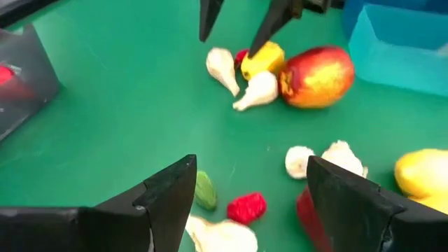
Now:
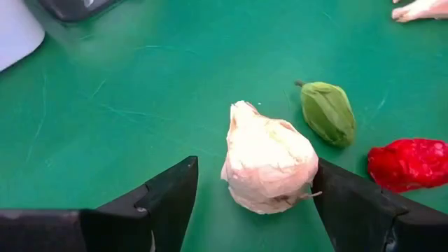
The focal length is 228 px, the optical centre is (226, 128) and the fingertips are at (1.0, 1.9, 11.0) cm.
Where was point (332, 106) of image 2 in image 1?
[200, 187]
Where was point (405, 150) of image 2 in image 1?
[240, 203]
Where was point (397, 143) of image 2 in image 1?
[236, 200]
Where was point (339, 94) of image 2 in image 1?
[204, 178]
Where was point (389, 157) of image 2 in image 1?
[234, 209]
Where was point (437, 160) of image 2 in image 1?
[255, 205]
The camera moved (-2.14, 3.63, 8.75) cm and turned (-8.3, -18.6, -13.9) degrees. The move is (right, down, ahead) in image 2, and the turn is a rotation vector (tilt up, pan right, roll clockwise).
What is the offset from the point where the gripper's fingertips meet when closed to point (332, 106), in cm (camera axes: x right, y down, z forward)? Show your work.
In image 1: (200, 187)
Lens distortion: small
With the camera's turn undone = (200, 187) rotated by (8.3, 18.6, 13.9) degrees = (265, 154)
Shift in x = 265 - 332 = -67 px
Pixels from centre = 265 - 226 = 39 px
Depth = (focal length * move right - pixels from centre * move ahead) / shift = (228 * (-2.14) - 39 * 8.75) / (-67) = (-487.92 - 341.25) / (-67) = -829.17 / (-67) = 12.4 cm
Right of the camera = (x - centre x) * depth / focal length = (332 - 226) * 12.4 / 228 = 5.8 cm
Down from the camera = (y - centre y) * depth / focal length = (106 - 128) * 12.4 / 228 = -1.2 cm
From the fingertips = (right, down, depth) - fingertips = (5.8, -1.2, 12.4) - (1.0, 1.9, 11.0) = (4.8, -3.1, 1.4) cm
Between the fingers? no
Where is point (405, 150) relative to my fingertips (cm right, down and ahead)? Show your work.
In image 1: (240, 203)
Lens distortion: small
With the camera's turn undone = (240, 203) rotated by (8.3, 18.6, 13.9) degrees = (300, 182)
Shift in x = 300 - 405 = -105 px
Pixels from centre = 300 - 226 = 74 px
Depth = (focal length * move right - pixels from centre * move ahead) / shift = (228 * (-2.14) - 74 * 8.75) / (-105) = (-487.92 - 647.5) / (-105) = -1135.42 / (-105) = 10.8 cm
Right of the camera = (x - centre x) * depth / focal length = (405 - 226) * 10.8 / 228 = 8.5 cm
Down from the camera = (y - centre y) * depth / focal length = (150 - 128) * 10.8 / 228 = 1.0 cm
From the fingertips = (right, down, depth) - fingertips = (8.5, 1.0, 10.8) - (1.0, 1.9, 11.0) = (7.5, -0.9, -0.2) cm
Between the fingers? no
